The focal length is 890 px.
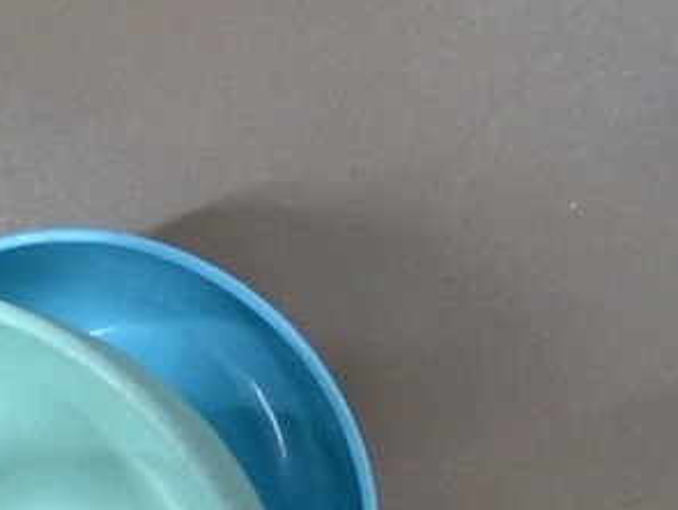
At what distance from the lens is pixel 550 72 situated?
226 millimetres

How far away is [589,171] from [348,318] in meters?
0.073

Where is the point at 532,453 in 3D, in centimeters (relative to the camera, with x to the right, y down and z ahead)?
(5.1, 5.3, 23.1)

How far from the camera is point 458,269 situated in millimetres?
233

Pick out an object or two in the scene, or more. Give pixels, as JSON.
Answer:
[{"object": "blue bowl", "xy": [276, 428]}]

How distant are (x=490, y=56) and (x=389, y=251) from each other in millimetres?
56

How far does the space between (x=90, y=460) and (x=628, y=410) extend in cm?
13.4

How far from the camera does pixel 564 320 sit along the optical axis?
228mm

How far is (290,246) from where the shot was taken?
0.239m

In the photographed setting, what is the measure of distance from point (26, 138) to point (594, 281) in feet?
0.516

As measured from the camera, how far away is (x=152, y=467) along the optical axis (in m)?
0.184

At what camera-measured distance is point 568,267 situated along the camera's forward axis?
0.228m

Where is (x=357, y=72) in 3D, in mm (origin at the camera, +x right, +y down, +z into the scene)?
(5, -47, 233)

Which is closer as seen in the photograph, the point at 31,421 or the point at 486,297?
the point at 31,421

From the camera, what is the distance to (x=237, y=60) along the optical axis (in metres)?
0.237

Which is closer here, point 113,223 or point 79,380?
point 79,380

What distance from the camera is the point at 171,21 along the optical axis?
0.239 metres
